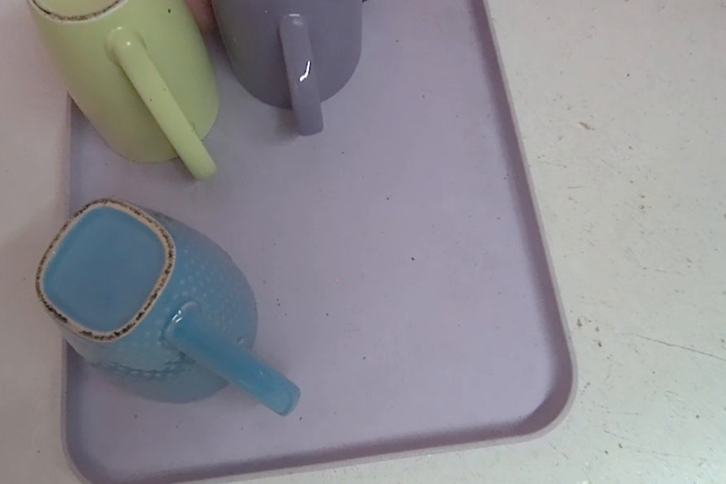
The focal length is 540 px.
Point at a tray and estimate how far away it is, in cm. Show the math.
Pixel: (420, 284)
Edge pixels: (66, 195), (518, 132)
Apparent size = √((518 − 66)² + (195 − 132)²) = 456 px
True size ≈ 27.7 cm
Depth = focal length × true size ÷ apparent size = 540 × 27.7 ÷ 456 = 32.8 cm
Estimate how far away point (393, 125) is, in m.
0.332
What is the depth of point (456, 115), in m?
0.331
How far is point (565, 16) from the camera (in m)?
0.348
